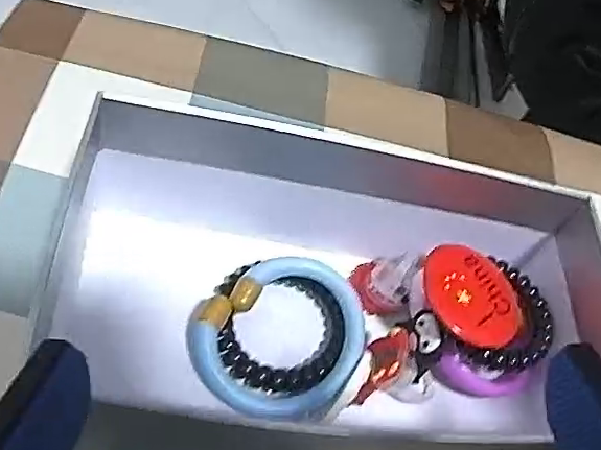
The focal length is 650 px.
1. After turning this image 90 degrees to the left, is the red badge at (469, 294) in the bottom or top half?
top
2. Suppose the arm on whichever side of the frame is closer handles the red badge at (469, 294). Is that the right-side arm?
yes
